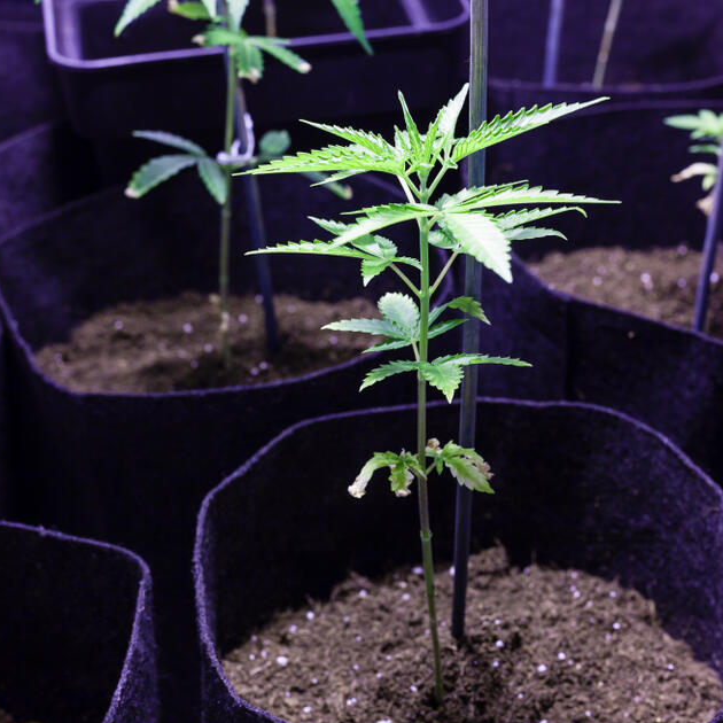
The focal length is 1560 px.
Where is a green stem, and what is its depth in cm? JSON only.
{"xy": [421, 458], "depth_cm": 76.6}
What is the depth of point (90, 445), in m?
0.931
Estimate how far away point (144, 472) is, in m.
0.932
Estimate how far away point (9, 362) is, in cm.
99.2
